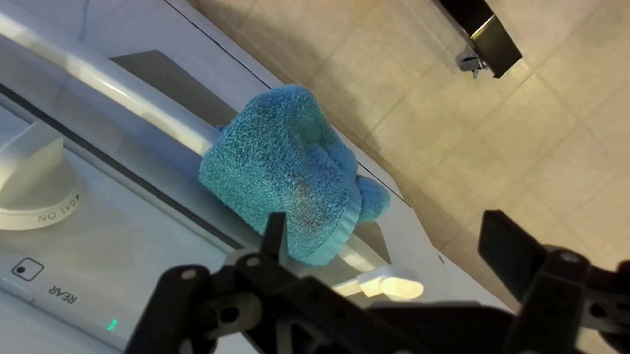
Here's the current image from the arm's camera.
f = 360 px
<question>To spot the white oven-door handle near the end of an edge-to-edge sweep of the photo, should the sweep begin at the right or left edge?</question>
<answer>Right</answer>
<question>After a top-bottom mirror of this image, would the white oven-door handle sit in the left or right half?</question>
<answer>Left</answer>
